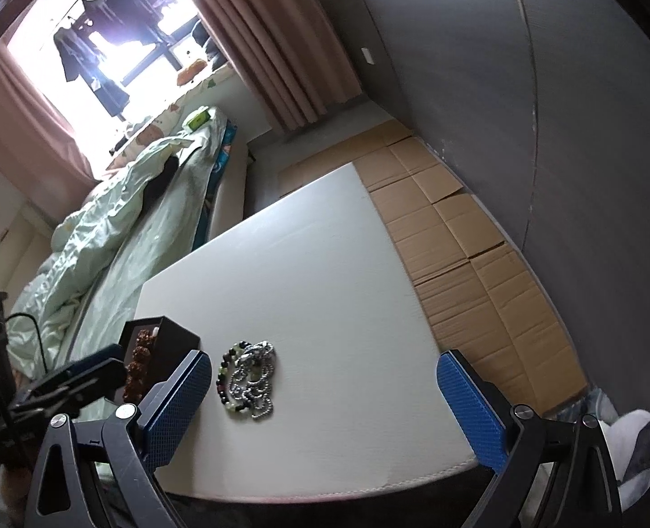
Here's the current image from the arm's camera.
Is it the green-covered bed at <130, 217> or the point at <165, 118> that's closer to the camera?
the green-covered bed at <130, 217>
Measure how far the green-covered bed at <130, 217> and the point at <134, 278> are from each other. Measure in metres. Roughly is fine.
0.32 metres
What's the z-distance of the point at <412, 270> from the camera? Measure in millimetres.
728 millimetres
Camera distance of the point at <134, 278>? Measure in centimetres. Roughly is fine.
50 centimetres
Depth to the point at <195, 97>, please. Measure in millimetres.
1357 millimetres
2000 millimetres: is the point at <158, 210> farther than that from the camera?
no
